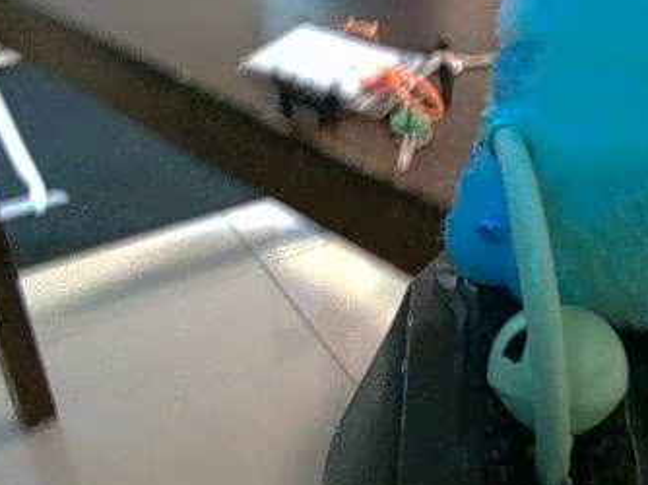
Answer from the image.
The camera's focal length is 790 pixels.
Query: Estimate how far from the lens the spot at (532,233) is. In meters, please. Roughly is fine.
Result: 0.07 meters
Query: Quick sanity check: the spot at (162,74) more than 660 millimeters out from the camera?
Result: no
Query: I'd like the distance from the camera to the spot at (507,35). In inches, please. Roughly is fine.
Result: 3 inches
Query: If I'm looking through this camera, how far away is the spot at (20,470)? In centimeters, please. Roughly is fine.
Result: 108 centimeters
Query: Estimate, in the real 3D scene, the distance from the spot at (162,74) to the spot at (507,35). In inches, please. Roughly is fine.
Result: 15 inches
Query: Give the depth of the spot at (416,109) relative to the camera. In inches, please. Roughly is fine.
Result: 15 inches
